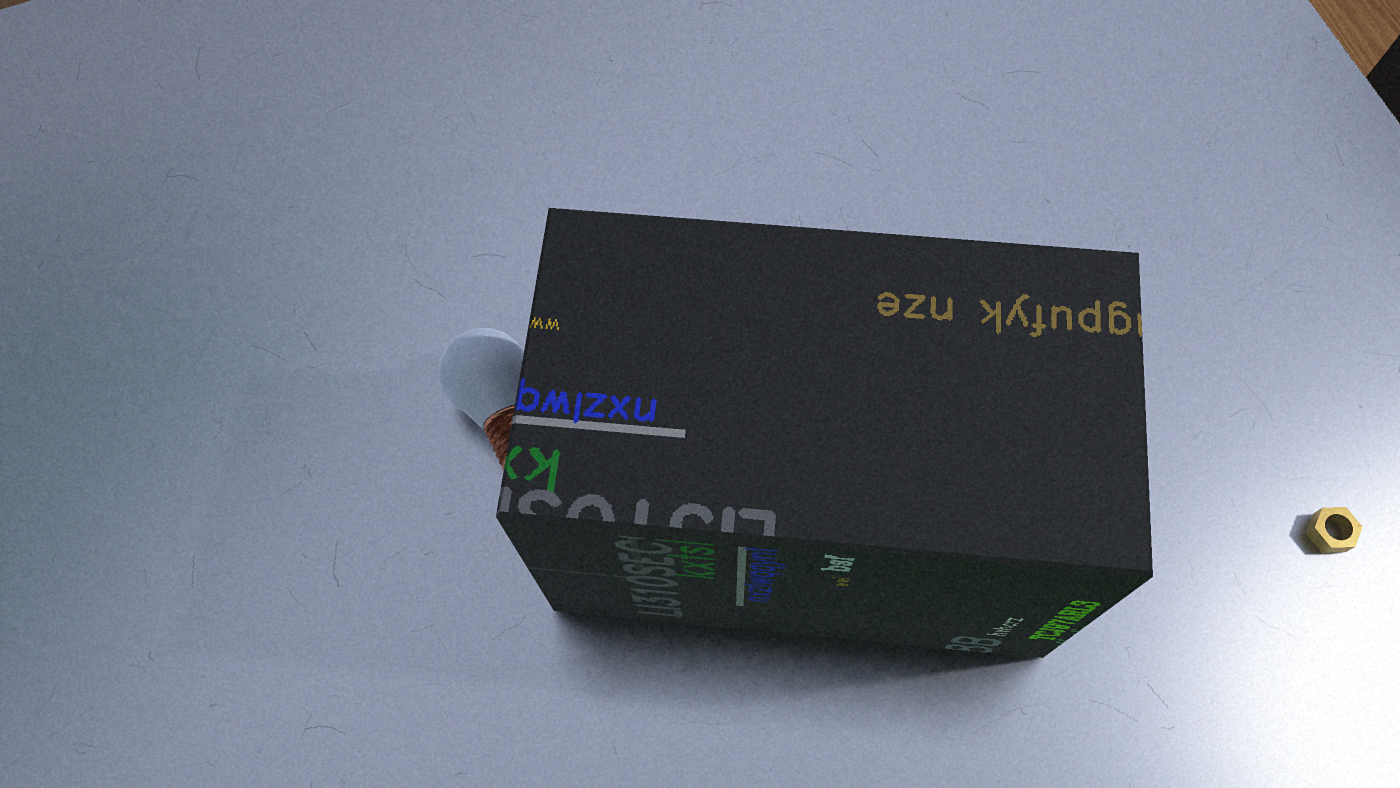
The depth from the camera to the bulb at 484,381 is 28.2 cm.
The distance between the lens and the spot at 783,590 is 23.8 cm.
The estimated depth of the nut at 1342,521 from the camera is 28.2 cm.
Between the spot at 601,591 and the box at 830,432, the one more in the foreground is the box at 830,432.
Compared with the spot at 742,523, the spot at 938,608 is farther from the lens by 3.2 cm.
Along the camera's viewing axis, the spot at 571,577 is 24.6 cm out.
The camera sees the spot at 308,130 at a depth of 33.3 cm.
